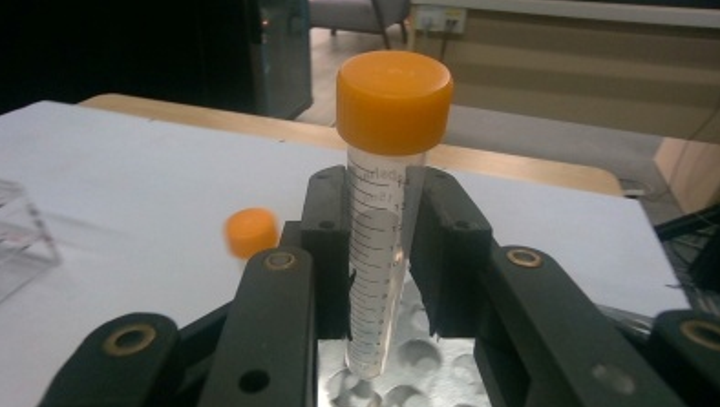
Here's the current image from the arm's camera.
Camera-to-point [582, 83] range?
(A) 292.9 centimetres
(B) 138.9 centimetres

(B)

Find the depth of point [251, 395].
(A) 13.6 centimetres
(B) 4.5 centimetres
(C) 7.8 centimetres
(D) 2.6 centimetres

(B)

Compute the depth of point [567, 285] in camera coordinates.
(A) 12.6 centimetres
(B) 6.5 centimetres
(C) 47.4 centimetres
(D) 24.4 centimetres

(B)

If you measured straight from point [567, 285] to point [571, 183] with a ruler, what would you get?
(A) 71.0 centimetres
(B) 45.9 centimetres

(B)

